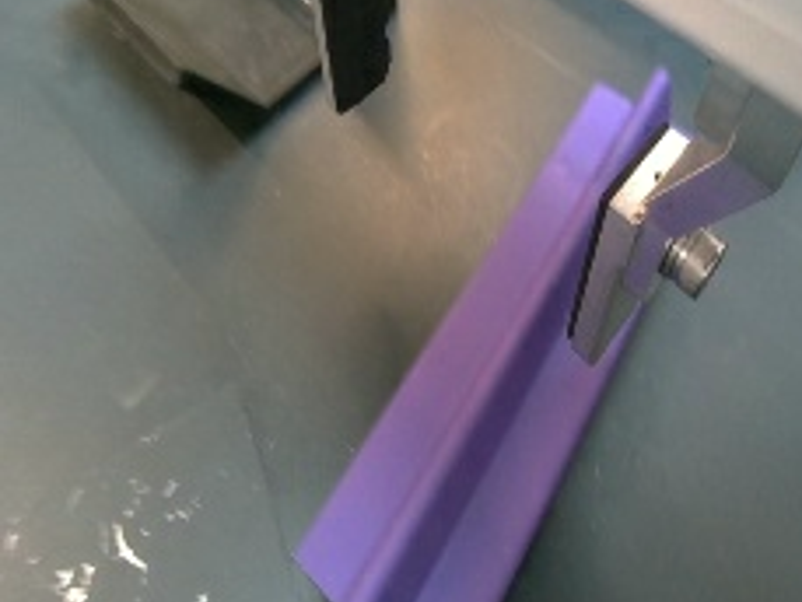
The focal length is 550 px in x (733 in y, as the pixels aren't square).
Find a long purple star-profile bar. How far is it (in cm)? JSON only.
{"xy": [425, 533], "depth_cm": 11.8}
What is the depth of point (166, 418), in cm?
17.0
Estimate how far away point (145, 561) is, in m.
0.151
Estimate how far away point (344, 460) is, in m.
0.163
